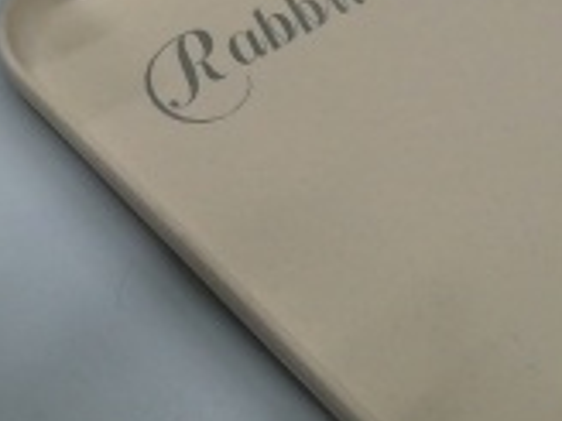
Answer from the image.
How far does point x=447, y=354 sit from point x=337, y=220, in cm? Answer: Best guess: 4.1 centimetres.
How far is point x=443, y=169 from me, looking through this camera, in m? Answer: I'd say 0.207 metres.
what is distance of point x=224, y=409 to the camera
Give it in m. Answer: Depth: 0.155 metres.
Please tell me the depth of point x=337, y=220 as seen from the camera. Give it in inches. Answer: 7.5 inches.
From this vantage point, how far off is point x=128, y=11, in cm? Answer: 22.2 centimetres from the camera.
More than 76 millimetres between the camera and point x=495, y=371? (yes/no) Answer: Yes
